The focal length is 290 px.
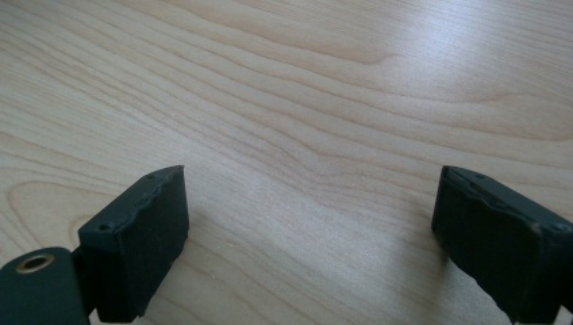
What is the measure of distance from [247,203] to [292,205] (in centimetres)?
1.6

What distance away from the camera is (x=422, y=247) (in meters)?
0.096

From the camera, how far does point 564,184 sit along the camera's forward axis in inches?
4.20

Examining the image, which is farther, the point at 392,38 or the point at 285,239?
the point at 392,38

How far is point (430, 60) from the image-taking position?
137 mm

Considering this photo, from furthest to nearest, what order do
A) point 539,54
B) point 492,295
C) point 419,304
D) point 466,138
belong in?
point 539,54, point 466,138, point 419,304, point 492,295

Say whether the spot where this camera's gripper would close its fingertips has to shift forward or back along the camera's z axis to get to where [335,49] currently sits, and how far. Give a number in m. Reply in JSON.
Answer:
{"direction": "forward", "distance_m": 0.028}

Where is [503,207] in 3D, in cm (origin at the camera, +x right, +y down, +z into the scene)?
(4.8, 1.0, 6.4)

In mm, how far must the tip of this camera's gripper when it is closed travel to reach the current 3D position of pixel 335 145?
17

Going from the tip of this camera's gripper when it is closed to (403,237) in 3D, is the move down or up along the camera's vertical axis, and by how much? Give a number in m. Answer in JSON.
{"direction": "down", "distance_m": 0.019}

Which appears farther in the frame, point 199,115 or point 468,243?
point 199,115

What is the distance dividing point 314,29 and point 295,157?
0.075 metres

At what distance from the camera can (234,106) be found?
0.124 m

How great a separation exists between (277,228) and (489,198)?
0.061 metres

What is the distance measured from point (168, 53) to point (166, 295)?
10.7 centimetres

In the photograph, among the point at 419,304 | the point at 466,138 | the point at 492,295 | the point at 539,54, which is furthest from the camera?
the point at 539,54

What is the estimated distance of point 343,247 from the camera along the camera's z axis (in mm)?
97

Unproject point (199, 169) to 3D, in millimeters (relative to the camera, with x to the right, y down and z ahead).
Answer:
(-32, 3, 110)

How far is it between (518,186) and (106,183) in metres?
0.151

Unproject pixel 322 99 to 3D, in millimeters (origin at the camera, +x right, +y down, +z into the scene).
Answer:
(16, -27, 126)

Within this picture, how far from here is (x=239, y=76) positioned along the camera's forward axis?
13.2 centimetres

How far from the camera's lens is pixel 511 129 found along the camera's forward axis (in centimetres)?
11.8

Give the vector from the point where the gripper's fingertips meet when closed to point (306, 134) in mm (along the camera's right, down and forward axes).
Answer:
(-1, -17, 5)

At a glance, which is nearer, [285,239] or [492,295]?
[492,295]

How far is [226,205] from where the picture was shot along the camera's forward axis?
0.340 ft

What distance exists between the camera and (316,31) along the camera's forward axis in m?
0.146

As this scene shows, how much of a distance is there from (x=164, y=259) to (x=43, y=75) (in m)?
0.119
